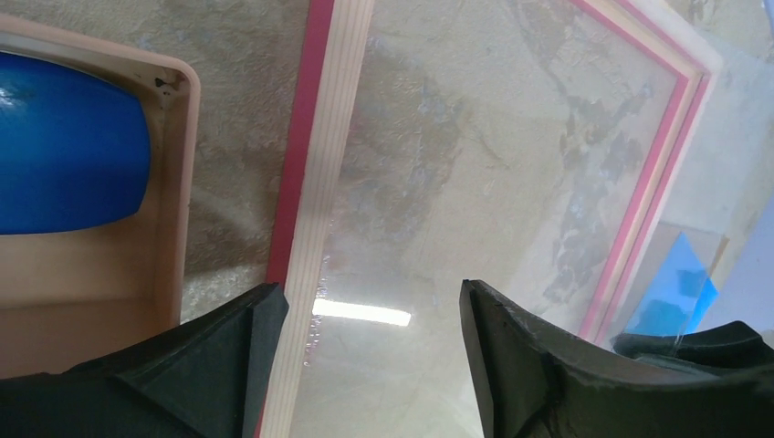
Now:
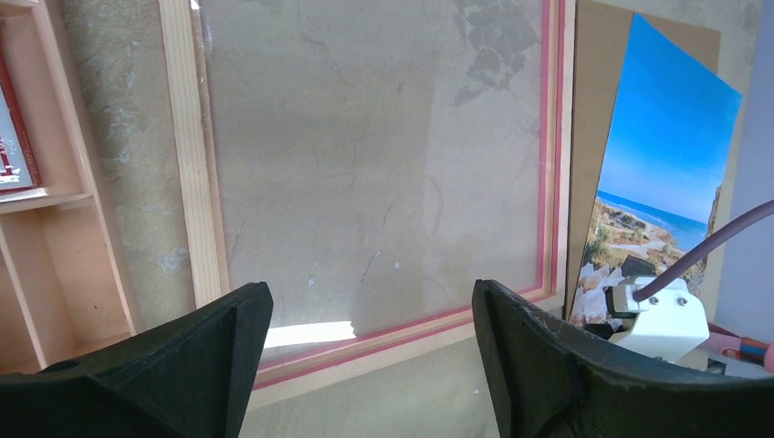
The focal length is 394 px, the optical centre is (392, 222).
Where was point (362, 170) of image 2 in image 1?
[420, 397]
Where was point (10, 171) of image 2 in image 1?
out of view
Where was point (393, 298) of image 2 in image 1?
out of view
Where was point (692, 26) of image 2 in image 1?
[714, 234]
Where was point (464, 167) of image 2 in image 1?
hidden
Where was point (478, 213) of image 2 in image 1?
hidden
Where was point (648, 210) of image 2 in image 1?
hidden
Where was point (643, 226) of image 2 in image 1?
hidden
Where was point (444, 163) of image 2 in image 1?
hidden
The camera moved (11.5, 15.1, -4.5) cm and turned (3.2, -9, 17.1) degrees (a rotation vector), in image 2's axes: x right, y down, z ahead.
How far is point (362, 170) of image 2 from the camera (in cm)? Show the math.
Match in image 1: (420, 397)
Lens distortion: small
Without the rotation = (420, 397) rotated by (-3.2, 9, -17.1) degrees = (542, 404)
Disparity in y = 404 - 170 = 234 px
Pixels from centre = 404 - 222 = 182 px
Depth = (focal length * move down - pixels from centre * move ahead) / disparity = (394 * 15.1 - 182 * (-4.5)) / 234 = (5949.4 - (-819)) / 234 = 6768.4 / 234 = 28.9 cm
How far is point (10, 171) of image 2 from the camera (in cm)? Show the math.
Match in image 1: out of view, so can't triangulate
Estimated depth: about 16.1 cm
